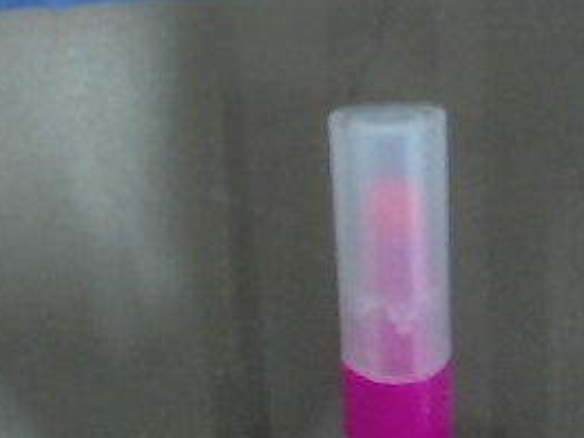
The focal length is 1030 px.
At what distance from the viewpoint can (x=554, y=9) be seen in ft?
0.464

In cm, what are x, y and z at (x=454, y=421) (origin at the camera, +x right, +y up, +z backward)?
(2.5, -3.1, -16.2)

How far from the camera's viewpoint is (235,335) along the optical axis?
15.6 cm

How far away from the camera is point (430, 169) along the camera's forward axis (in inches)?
5.61

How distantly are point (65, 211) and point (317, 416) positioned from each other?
0.163 feet

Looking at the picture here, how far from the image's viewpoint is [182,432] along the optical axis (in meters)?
0.160

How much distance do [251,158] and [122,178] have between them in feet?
0.061

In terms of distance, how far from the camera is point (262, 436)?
0.161 m

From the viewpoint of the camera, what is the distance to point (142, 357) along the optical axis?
0.512 feet

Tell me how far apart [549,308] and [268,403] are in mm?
45

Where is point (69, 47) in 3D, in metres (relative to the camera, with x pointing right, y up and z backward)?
(-0.031, 0.024, -0.142)

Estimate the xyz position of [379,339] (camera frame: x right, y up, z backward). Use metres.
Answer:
(0.012, -0.017, -0.147)

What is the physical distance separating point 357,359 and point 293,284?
15mm

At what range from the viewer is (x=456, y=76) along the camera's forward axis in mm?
144

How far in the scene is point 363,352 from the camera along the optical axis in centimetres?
14.8

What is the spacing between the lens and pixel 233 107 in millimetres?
145

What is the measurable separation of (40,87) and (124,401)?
0.049 m

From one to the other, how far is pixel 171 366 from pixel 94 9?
54 millimetres
